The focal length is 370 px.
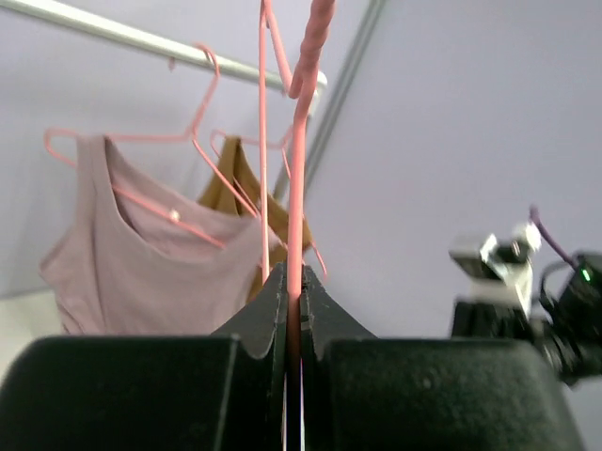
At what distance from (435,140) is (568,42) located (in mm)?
283

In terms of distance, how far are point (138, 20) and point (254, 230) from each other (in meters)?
0.362

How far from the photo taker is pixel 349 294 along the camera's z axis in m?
1.010

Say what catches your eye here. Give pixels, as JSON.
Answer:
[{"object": "pink hanger", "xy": [297, 189]}]

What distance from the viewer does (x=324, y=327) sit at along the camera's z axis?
0.086 m

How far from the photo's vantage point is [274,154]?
35.72 inches

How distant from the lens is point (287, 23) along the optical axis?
71.2cm

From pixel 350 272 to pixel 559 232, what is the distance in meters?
0.489

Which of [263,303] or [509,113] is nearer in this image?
[263,303]

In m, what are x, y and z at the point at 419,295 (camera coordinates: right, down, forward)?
(0.281, 0.161, 0.882)

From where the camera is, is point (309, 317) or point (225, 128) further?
point (225, 128)

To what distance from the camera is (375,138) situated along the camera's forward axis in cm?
92.4

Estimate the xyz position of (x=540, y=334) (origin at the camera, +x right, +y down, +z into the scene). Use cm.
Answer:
(19.6, 8.7, 29.8)

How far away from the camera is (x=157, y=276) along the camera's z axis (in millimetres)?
511

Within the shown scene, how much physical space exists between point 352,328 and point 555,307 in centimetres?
32.4

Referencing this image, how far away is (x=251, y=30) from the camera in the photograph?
0.668 metres

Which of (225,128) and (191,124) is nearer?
(191,124)

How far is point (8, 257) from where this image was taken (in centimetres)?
60.0
